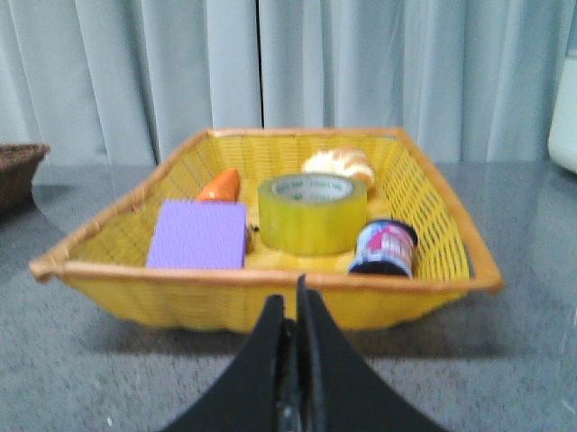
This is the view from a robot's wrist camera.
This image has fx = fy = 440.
If the robot grabbed the purple block near [196, 234] when it meant to grab the yellow tape roll near [311, 213], did it err to the right or left? left
Would shifting the yellow tape roll near [311, 213] a little to the left in the picture bring it closer to the purple block near [196, 234] there? yes
